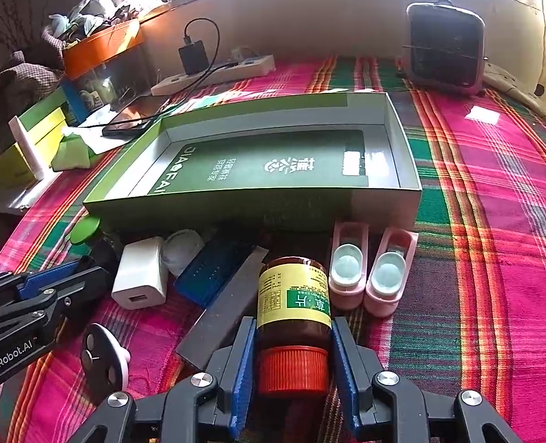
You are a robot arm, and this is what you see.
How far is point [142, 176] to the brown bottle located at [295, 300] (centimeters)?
Around 23.2 cm

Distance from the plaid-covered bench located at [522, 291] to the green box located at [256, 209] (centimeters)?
Around 16.6 cm

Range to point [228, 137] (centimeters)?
Around 28.8 cm

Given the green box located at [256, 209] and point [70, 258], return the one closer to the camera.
The green box located at [256, 209]

